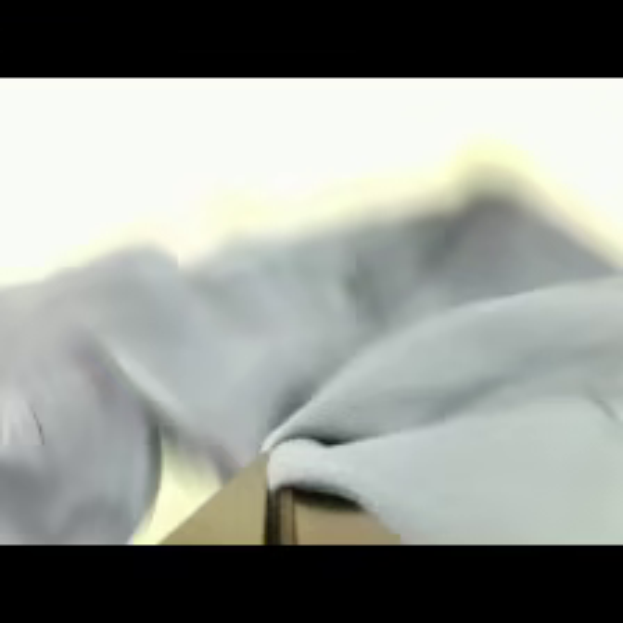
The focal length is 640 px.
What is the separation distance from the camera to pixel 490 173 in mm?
293

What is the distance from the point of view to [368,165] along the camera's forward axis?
33.5 cm

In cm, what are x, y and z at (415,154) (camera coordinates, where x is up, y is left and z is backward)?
(9.6, -7.2, -31.7)

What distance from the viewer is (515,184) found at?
0.29 m

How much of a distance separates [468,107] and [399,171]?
1.72 inches

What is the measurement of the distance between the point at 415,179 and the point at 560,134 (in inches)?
2.71

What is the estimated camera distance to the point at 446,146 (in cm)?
30.7

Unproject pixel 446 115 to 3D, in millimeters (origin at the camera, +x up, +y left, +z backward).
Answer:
(111, -84, -306)

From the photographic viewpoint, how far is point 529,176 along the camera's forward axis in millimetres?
281

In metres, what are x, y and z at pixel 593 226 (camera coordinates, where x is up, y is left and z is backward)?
(0.050, -0.134, -0.265)

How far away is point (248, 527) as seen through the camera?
139mm

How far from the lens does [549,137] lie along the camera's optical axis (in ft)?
0.90

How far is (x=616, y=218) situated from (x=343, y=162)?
5.53 inches

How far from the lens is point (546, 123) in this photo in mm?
275

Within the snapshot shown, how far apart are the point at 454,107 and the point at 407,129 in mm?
26

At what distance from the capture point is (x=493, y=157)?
0.29m
